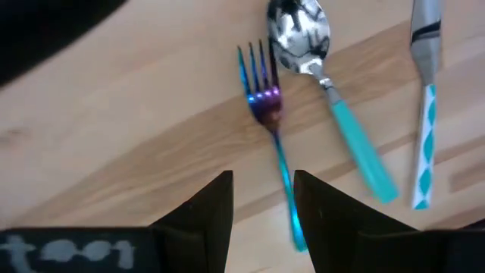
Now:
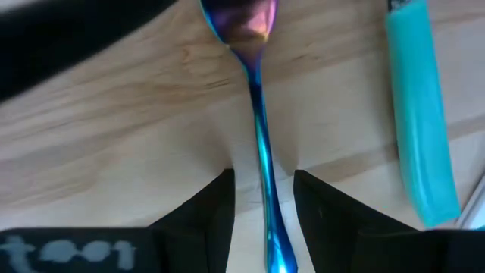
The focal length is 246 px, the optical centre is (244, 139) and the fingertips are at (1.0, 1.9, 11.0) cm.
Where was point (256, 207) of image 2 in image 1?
[280, 202]
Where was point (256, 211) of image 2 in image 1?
[281, 205]
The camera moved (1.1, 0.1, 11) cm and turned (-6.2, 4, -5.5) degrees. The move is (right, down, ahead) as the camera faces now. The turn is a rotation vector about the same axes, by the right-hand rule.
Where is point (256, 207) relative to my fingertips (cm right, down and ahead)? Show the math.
In image 1: (280, 202)
Lens distortion: small
With the camera's turn undone = (280, 202) rotated by (6.2, -4, 5.5) degrees = (257, 176)
Disparity in y = 176 - 207 = -31 px
Pixels from centre = 176 - 139 = 37 px
Depth = (focal length * move down - pixels from centre * move ahead) / disparity = (246 * 0.1 - 37 * 11) / (-31) = (24.6 - 407) / (-31) = -382.4 / (-31) = 12.3 cm
Right of the camera = (x - centre x) * depth / focal length = (256 - 244) * 12.3 / 246 = 0.6 cm
Down from the camera = (y - centre y) * depth / focal length = (207 - 139) * 12.3 / 246 = 3.4 cm
Offset = (right, down, depth) - fingertips = (0.6, 3.4, 12.3) - (1.0, 1.9, 11.0) = (-0.4, 1.5, 1.3) cm
Between the fingers? no
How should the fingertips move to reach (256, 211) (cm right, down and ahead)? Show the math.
In image 1: (281, 205)
Lens distortion: small
With the camera's turn undone = (281, 205) rotated by (6.2, -4, 5.5) degrees = (258, 179)
Disparity in y = 179 - 211 = -32 px
Pixels from centre = 179 - 139 = 40 px
Depth = (focal length * move down - pixels from centre * move ahead) / disparity = (246 * 0.1 - 40 * 11) / (-32) = (24.6 - 440) / (-32) = -415.4 / (-32) = 13.0 cm
Right of the camera = (x - centre x) * depth / focal length = (256 - 244) * 13.0 / 246 = 0.6 cm
Down from the camera = (y - centre y) * depth / focal length = (211 - 139) * 13.0 / 246 = 3.8 cm
Offset = (right, down, depth) - fingertips = (0.6, 3.8, 13.0) - (1.0, 1.9, 11.0) = (-0.4, 1.9, 2.0) cm
Between the fingers? no
